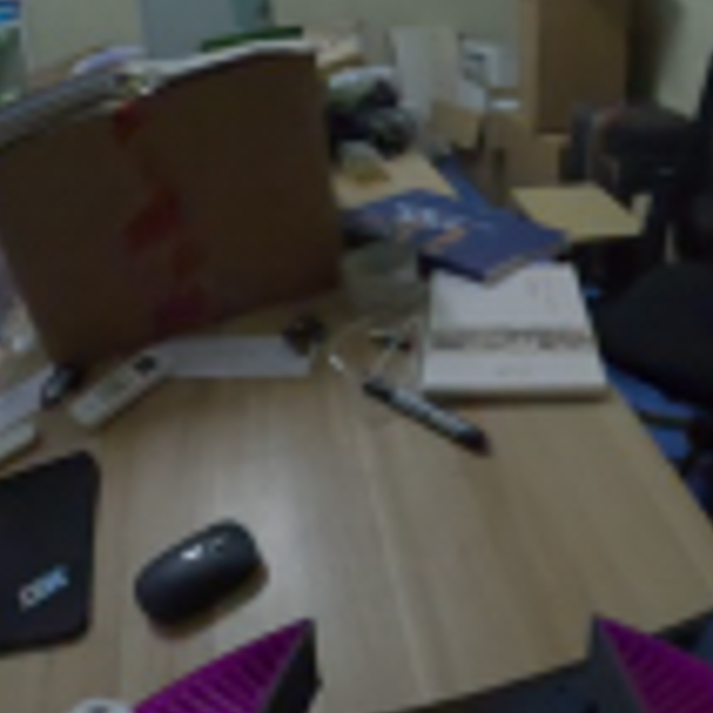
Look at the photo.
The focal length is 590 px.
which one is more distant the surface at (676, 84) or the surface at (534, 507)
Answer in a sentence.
The surface at (676, 84) is the farther one.
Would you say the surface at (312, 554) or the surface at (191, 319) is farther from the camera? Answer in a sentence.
My answer is the surface at (191, 319).
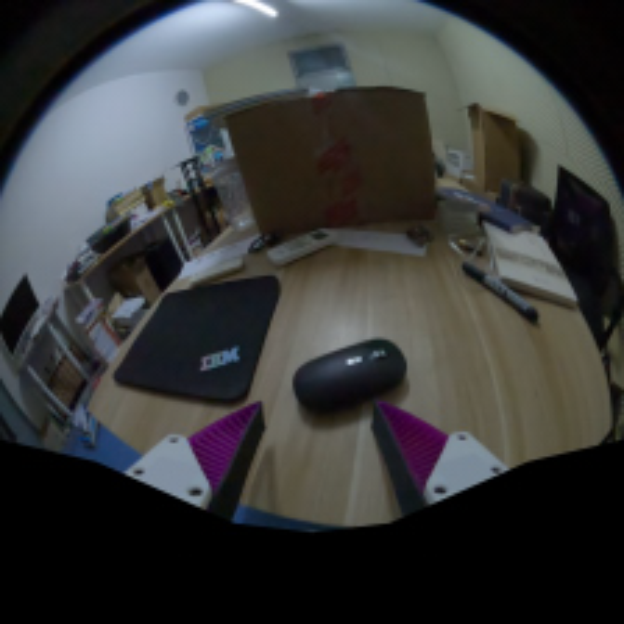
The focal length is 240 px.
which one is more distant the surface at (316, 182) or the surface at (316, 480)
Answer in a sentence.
The surface at (316, 182) is the farther one.
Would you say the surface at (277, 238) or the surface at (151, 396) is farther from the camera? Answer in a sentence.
My answer is the surface at (277, 238).
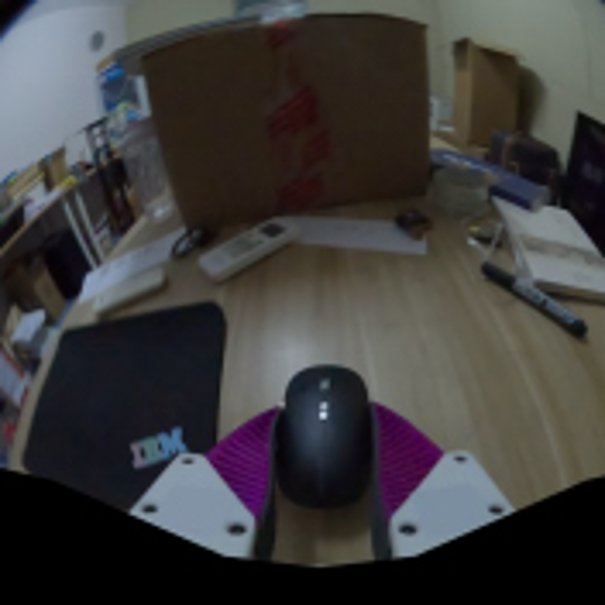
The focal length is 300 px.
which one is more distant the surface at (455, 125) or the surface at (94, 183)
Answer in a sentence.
The surface at (94, 183) is the farther one.
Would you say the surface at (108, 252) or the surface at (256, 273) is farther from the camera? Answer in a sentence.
My answer is the surface at (108, 252).
